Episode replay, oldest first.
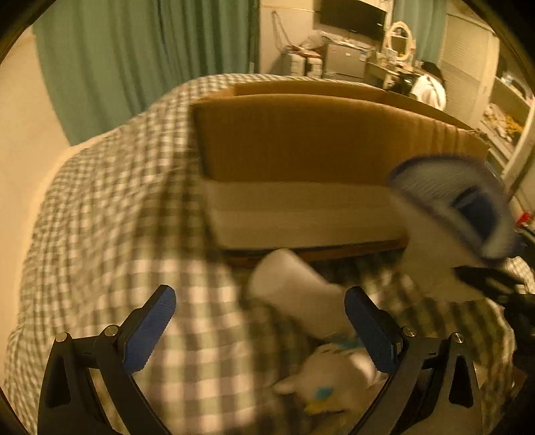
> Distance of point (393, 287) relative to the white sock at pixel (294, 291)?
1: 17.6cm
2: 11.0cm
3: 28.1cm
2
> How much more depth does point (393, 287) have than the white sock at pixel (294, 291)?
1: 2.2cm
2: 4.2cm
2
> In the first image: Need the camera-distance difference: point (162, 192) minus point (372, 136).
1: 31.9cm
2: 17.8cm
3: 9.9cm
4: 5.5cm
3
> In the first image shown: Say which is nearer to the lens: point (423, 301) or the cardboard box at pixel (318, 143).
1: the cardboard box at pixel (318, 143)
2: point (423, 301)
1
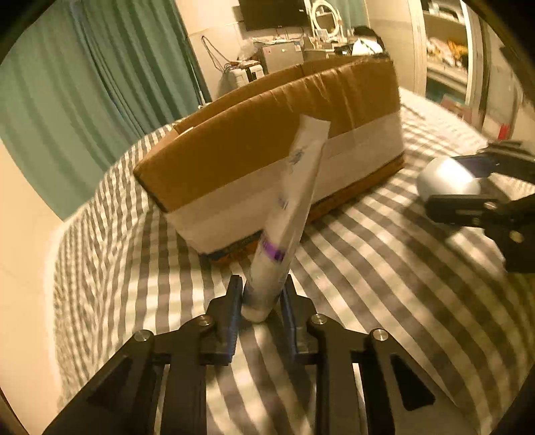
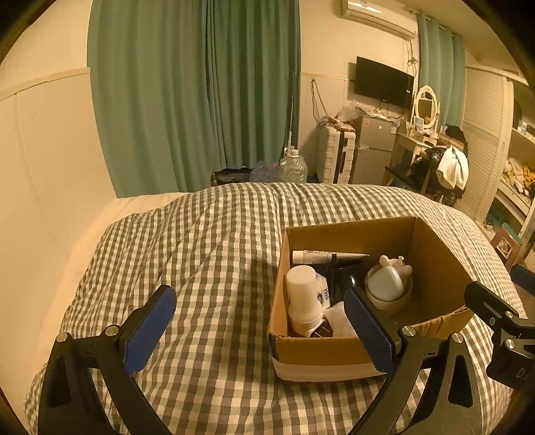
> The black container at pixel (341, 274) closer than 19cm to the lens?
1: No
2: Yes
1
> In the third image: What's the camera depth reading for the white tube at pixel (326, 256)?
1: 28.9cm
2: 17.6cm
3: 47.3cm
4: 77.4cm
1
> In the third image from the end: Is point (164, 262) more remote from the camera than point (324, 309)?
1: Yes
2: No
1
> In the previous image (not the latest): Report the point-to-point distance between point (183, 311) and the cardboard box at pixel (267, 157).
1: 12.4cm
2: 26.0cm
1
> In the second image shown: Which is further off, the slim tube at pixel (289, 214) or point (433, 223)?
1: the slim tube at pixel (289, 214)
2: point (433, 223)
2
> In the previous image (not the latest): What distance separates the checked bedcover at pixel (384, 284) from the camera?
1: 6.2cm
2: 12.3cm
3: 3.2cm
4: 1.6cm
2
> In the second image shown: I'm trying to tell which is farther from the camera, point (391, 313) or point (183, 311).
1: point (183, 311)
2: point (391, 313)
1
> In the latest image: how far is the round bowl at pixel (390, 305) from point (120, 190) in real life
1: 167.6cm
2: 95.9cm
2
